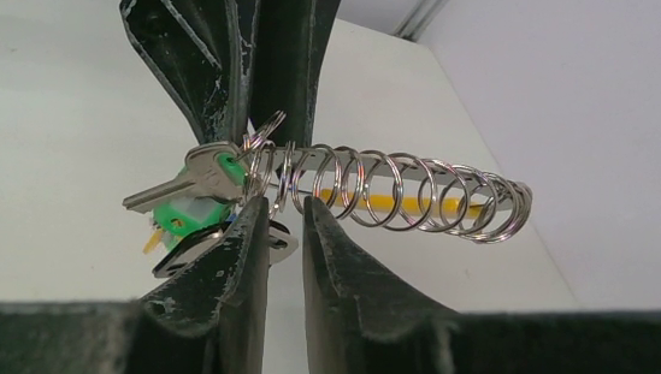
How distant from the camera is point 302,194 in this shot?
0.510ft

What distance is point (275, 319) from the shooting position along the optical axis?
1.424 feet

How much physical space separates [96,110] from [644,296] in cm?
61.9

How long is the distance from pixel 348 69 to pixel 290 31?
1.814ft

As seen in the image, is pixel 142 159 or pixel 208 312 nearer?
pixel 208 312

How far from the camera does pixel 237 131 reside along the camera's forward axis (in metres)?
0.17

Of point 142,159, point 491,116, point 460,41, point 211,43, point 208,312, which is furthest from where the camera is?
point 460,41

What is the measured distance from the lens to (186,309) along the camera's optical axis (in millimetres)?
74

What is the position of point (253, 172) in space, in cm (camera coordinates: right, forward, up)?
(-2.5, 16.2, 0.5)

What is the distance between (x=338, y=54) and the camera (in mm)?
743

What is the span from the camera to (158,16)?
192 mm

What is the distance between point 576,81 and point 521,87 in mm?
81

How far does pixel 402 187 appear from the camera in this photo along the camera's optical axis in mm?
152

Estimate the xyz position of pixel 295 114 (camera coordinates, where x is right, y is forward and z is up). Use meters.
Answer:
(-0.013, 0.192, 0.027)

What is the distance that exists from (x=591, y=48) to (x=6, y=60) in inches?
26.56

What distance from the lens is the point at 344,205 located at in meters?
0.15

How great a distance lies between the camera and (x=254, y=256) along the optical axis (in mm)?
105

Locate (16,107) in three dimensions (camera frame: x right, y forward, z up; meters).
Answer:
(-0.267, 0.415, 0.067)

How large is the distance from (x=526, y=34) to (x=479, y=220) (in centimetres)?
68.7

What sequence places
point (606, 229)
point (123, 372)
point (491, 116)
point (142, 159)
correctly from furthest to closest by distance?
point (491, 116) → point (606, 229) → point (142, 159) → point (123, 372)

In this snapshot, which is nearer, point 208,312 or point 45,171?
point 208,312

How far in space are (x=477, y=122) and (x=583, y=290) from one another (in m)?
0.28

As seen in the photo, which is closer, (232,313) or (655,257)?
(232,313)
